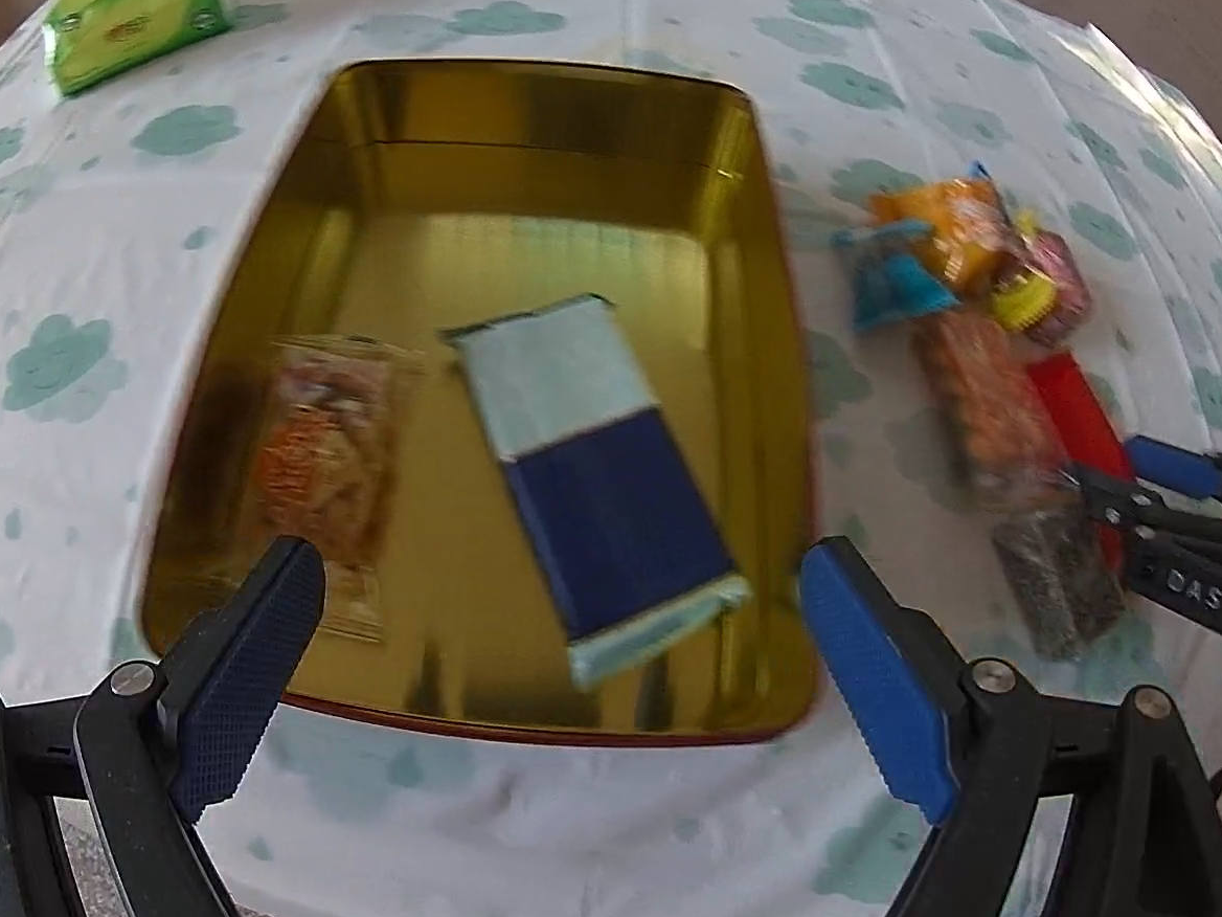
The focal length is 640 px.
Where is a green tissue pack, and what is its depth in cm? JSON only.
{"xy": [139, 4], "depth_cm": 29.6}
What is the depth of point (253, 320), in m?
0.20
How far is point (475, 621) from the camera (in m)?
0.18
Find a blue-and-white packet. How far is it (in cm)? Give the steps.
Position in the image: (589, 449)
Opposite edges: (517, 511), (680, 450)
Size in pixels = sqrt((680 - 517)^2 + (511 - 450)^2) = 174 px
Actual size ≈ 5.3 cm
Depth = focal length * actual size / size in pixels = 640 * 5.3 / 174 = 19.5 cm
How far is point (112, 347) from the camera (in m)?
0.23
